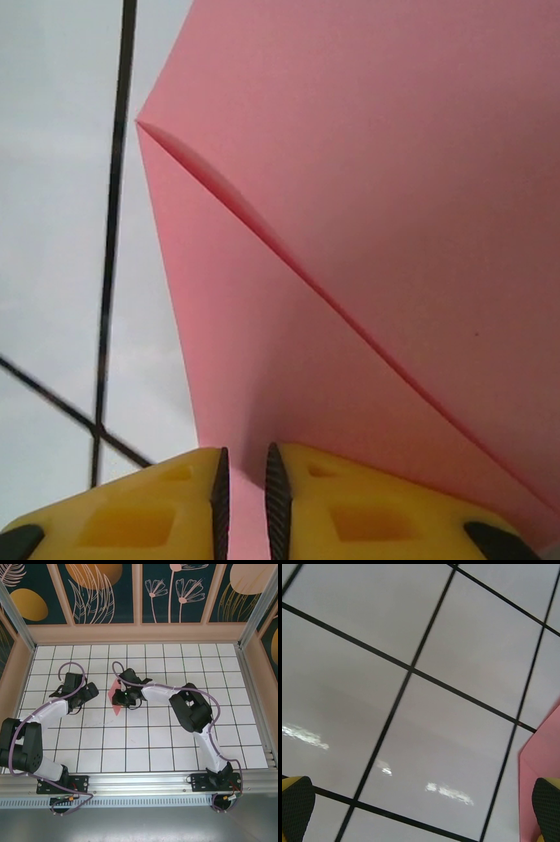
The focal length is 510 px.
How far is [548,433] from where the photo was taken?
0.069 metres

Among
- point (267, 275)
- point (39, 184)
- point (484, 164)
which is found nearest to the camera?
point (484, 164)

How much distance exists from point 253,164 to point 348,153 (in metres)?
0.017

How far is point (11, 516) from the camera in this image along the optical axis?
158 mm

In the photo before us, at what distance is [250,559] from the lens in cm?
10.2

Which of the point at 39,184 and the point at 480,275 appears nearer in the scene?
the point at 480,275

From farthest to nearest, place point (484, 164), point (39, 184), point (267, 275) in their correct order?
point (39, 184) → point (267, 275) → point (484, 164)

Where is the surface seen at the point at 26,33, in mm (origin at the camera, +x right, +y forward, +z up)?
(-58, 112, 57)

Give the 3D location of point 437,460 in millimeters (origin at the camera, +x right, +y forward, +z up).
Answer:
(23, 78, -27)

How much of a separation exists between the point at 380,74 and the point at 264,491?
73 millimetres

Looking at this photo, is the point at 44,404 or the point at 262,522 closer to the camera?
the point at 262,522

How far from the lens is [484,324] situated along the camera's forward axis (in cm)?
7.1

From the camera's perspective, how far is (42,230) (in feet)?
0.401

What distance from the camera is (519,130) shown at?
64 mm

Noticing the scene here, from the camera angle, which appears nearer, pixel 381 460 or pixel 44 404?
pixel 381 460

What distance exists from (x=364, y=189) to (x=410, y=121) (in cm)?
1.1

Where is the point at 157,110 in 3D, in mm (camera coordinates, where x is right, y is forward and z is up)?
(-23, 95, 32)

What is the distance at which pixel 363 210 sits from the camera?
7.7 cm

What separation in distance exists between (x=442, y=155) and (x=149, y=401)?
0.078m

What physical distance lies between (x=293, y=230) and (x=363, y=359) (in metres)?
0.024

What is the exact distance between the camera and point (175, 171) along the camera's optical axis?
9.5 cm

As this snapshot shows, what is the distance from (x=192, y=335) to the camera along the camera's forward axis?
0.101 meters
